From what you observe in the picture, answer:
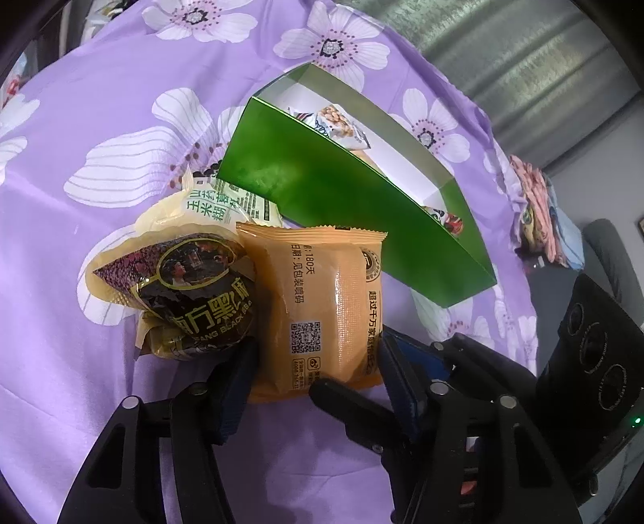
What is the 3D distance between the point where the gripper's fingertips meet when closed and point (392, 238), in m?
0.10

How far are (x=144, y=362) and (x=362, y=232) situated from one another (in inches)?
4.93

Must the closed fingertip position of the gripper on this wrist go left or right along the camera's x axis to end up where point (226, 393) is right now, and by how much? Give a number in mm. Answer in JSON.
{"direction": "left", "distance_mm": 31}

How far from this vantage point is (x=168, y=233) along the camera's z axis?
0.09m

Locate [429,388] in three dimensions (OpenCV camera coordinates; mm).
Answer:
(37, 39, 73)

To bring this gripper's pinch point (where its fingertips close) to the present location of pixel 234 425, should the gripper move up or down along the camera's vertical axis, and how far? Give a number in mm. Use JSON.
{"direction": "down", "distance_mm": 18}

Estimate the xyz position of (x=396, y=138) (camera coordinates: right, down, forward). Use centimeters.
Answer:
(10.2, -18.2, 28.4)

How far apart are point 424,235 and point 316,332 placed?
11.7 cm

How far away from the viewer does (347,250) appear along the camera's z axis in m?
0.11

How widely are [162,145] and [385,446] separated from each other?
0.21m

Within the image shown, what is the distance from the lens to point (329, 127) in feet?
0.66

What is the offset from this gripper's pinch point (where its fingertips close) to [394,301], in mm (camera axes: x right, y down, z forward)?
(65, -12, 76)

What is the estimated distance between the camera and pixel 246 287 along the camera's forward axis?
0.09 metres

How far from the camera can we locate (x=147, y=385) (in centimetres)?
8.3

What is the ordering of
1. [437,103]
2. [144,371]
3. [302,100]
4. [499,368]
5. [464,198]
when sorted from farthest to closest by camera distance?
[437,103] → [464,198] → [302,100] → [499,368] → [144,371]

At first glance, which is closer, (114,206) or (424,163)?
(114,206)

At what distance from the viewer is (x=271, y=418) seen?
4.30 inches

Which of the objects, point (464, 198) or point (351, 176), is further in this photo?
point (464, 198)

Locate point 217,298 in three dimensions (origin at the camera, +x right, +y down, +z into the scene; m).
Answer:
(-0.036, 0.008, 0.083)

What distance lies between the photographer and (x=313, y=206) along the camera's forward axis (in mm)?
165

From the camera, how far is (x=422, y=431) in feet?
0.20

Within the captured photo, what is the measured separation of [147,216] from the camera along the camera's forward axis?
3.64 inches

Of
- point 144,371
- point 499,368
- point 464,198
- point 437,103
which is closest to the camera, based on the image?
point 144,371

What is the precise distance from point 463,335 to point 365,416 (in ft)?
0.32

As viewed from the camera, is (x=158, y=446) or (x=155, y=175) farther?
(x=155, y=175)

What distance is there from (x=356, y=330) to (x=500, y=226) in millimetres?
716
